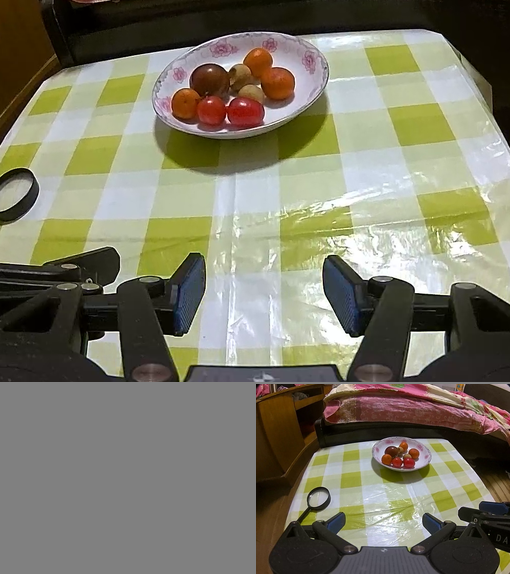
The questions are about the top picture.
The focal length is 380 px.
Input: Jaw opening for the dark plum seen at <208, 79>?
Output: about 1.6 inches
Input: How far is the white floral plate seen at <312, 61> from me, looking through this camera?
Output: about 15.6 inches
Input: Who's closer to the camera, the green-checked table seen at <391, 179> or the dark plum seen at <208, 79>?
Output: the green-checked table
